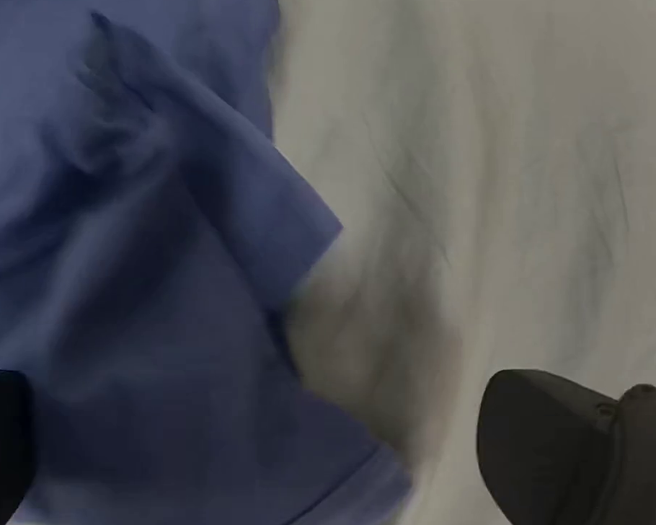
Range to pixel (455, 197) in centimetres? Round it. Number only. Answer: 14
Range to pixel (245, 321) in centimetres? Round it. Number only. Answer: 10
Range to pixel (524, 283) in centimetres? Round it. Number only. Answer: 14
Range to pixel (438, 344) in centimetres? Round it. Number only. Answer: 13
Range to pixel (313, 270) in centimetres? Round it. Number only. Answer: 13
